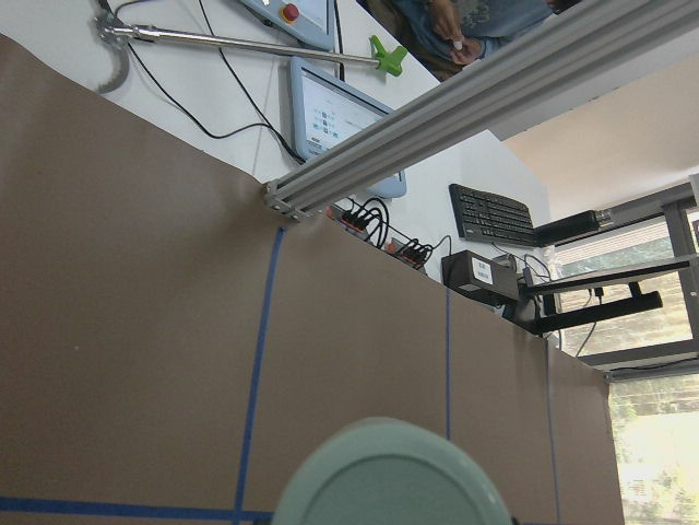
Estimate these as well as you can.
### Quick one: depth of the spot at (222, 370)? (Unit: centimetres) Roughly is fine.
I'd estimate 57 cm.

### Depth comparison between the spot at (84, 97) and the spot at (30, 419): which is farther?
It's the spot at (84, 97).

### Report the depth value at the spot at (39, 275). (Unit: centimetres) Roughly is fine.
Depth: 46 cm.

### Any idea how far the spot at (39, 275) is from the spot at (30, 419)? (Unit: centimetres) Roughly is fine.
That's roughly 13 cm.

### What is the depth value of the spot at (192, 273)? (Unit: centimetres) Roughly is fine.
Somewhere near 57 cm.

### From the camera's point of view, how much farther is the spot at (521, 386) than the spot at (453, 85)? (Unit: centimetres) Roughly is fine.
I'd say 58 cm.

